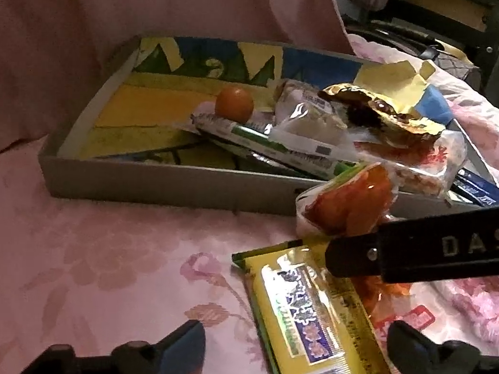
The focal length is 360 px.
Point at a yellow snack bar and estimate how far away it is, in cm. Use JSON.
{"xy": [330, 370], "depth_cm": 14.9}
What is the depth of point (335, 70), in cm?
39.5
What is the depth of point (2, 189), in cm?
19.0
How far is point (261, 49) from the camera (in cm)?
37.6
